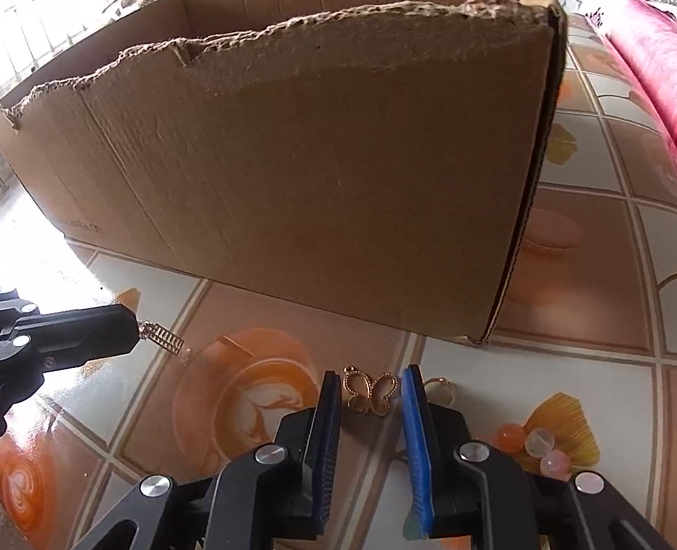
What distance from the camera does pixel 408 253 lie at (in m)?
0.11

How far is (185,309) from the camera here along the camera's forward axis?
165 millimetres

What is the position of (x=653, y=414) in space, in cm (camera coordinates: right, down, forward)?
(11.2, 5.0, 9.5)

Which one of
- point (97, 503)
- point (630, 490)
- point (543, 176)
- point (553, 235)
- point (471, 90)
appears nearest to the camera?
point (471, 90)

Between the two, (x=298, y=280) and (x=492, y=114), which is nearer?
(x=492, y=114)

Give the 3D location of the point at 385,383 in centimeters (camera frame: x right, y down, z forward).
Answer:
(1.6, 3.8, 12.9)

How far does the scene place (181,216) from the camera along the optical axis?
5.38 inches

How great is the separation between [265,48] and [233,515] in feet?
0.30

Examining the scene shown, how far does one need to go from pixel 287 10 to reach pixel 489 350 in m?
0.29

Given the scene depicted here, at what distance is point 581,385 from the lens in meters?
0.11

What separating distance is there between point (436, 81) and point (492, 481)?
0.08 metres

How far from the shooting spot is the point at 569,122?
0.710 ft

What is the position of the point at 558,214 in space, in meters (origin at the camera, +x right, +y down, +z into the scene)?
(0.108, -0.031, 0.164)

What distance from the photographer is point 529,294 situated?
0.460 feet

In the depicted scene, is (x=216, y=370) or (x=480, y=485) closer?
(x=480, y=485)

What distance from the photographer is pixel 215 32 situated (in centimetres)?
29.3

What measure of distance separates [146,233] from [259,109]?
0.353 ft

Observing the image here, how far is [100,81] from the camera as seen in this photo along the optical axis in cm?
9.0

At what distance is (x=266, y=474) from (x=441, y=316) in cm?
7.9

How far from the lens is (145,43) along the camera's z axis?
254mm

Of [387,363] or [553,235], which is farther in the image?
[553,235]

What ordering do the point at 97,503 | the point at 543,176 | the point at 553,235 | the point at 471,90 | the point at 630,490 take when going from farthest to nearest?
the point at 543,176 > the point at 553,235 > the point at 97,503 > the point at 630,490 > the point at 471,90

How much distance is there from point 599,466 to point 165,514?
0.412ft
